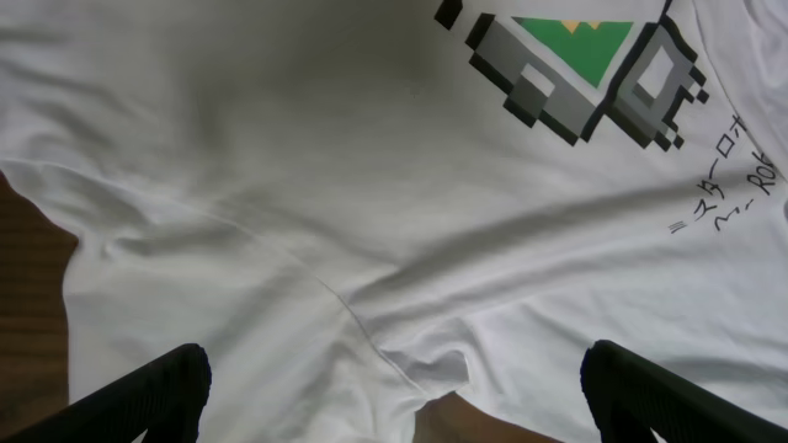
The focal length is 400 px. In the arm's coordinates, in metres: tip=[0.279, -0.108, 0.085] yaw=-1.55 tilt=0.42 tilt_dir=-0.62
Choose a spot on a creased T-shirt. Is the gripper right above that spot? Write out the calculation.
Creased T-shirt: pixel (392, 195)
Spot straight below the gripper: (342, 268)
Offset right in the picture ≈ 0.024 m
Offset up in the picture ≈ 0.035 m
Picture right, in the arm's axes = (cos(yaw), sin(yaw)) = (cos(-1.55), sin(-1.55)) = (0.021, -1.000)
Picture up, in the arm's axes = (-sin(yaw), cos(yaw)) = (1.000, 0.021)
Move = offset right · picture right + offset up · picture up = 0.024 · (0.021, -1.000) + 0.035 · (1.000, 0.021) = (0.036, -0.023) m
Goal = tip + move = (0.279, -0.108) + (0.036, -0.023) = (0.315, -0.131) m
Length of the move = √(0.036² + (-0.023)²) = 0.043 m
Lined up (within 0.02 m)? 0.043 ≥ 0.02, so no
